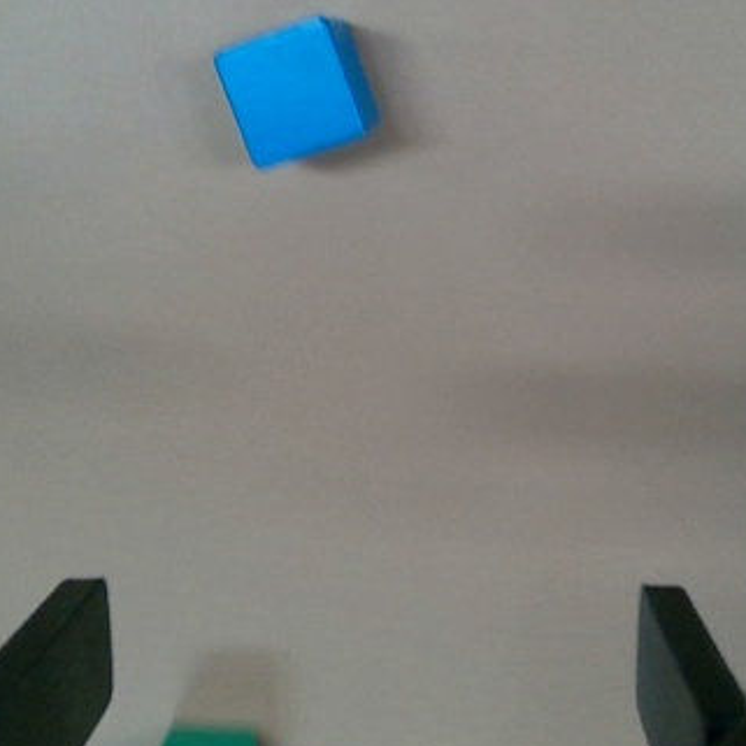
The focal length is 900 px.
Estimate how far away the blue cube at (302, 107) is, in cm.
34.0
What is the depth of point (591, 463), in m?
0.439
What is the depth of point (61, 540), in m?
0.469
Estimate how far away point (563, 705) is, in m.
0.477
